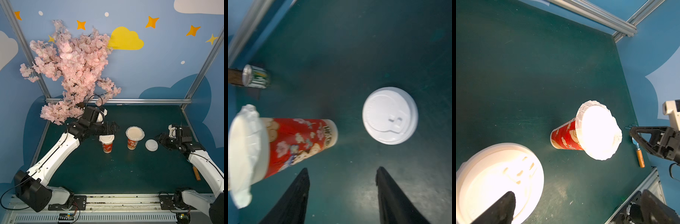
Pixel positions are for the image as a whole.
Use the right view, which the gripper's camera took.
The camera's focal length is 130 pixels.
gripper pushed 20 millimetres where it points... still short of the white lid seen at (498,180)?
yep

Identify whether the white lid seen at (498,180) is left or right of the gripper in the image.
left

